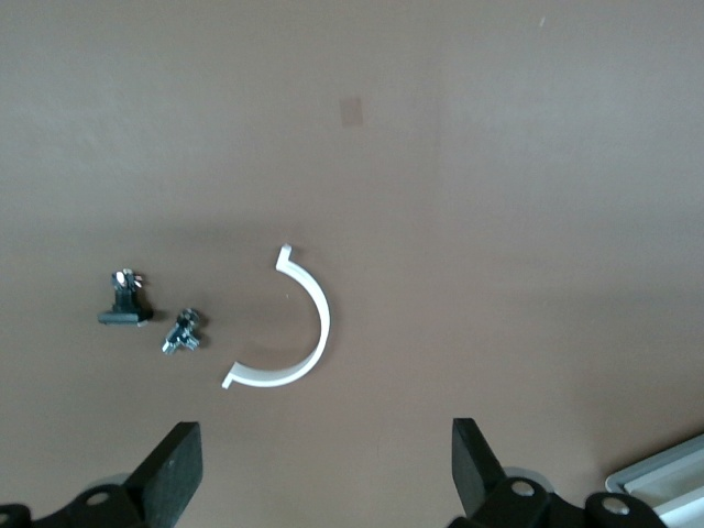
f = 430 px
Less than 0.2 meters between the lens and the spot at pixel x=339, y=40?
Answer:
no
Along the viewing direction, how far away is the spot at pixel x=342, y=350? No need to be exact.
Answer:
0.53 meters
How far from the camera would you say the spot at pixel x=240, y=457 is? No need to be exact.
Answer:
0.57 meters
